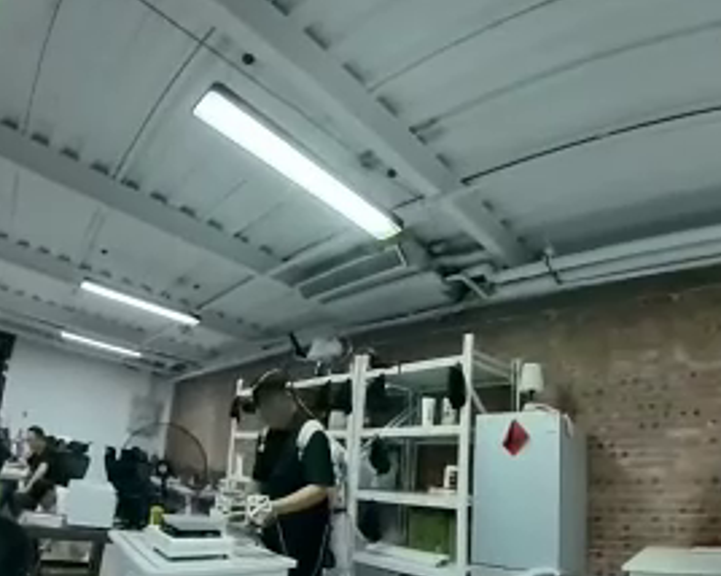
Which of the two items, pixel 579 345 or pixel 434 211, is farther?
pixel 434 211

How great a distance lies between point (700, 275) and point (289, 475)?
266.6 centimetres

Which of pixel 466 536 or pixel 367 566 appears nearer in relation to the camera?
pixel 466 536

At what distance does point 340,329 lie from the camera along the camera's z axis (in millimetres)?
4472

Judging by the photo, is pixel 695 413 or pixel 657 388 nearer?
pixel 695 413

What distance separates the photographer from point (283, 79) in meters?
2.117

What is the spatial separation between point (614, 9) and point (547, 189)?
3.967 ft

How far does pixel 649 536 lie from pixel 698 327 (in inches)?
53.56

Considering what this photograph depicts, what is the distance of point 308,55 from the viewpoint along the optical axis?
6.000ft

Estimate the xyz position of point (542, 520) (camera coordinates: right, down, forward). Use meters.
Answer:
(0.811, 1.142, 1.624)

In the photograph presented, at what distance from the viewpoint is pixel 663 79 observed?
4.748 feet

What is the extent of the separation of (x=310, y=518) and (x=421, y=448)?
1370mm

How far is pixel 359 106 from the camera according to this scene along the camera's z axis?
1996mm

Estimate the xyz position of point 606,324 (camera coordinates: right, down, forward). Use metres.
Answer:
(1.586, 0.195, 2.327)

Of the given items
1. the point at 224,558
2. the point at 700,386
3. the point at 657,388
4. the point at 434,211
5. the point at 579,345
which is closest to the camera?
the point at 224,558

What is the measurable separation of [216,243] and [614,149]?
2.963 metres

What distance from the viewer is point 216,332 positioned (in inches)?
217.28

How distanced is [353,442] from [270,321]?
9.679ft

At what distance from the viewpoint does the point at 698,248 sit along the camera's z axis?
70.13 inches

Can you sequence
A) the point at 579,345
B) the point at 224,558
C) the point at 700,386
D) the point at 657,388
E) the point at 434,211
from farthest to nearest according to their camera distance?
the point at 434,211 > the point at 579,345 > the point at 657,388 > the point at 700,386 > the point at 224,558

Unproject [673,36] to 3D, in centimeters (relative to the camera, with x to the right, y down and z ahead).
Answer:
(113.8, -114.6, 126.1)

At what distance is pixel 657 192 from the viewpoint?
2.042 meters

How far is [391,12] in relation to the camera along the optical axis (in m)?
1.660
